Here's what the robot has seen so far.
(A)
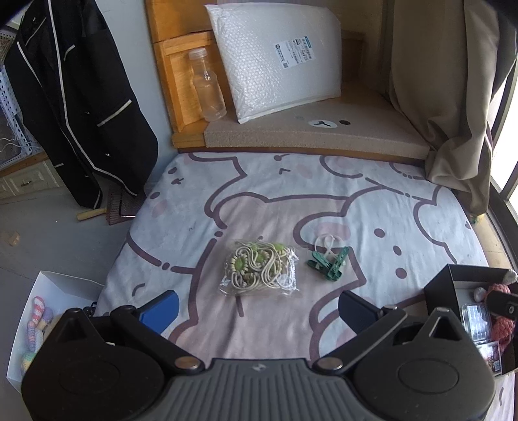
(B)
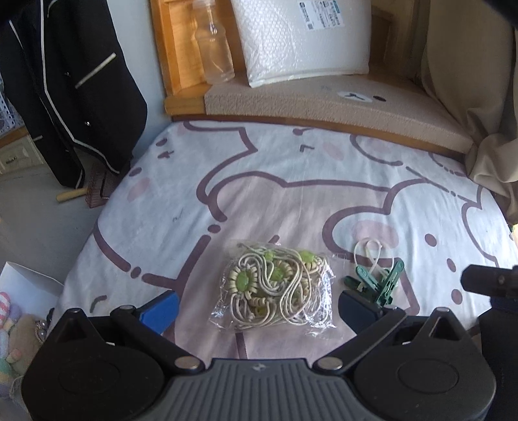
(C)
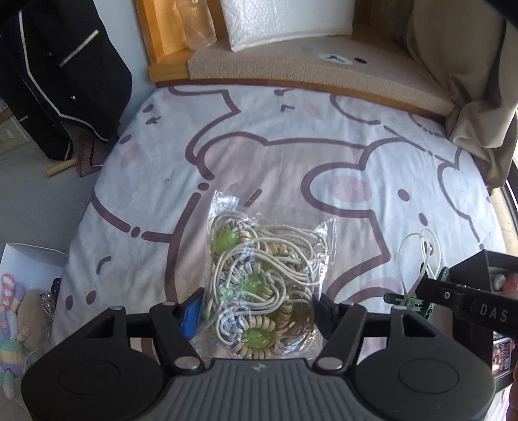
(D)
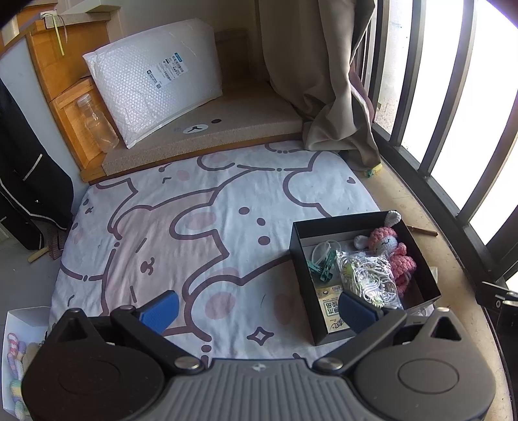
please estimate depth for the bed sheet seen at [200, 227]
456mm.
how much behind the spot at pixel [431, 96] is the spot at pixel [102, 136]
132mm.
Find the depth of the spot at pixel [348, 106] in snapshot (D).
515mm.
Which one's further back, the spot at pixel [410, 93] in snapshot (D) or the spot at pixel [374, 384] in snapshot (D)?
The spot at pixel [410, 93] in snapshot (D).
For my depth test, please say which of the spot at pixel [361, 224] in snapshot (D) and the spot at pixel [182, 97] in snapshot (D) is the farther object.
The spot at pixel [182, 97] in snapshot (D).
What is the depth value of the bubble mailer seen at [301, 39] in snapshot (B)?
327mm.
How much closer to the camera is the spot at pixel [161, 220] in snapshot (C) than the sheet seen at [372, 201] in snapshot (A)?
138mm.
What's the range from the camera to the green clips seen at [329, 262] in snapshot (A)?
324mm.
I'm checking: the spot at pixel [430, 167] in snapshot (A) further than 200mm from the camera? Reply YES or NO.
YES.
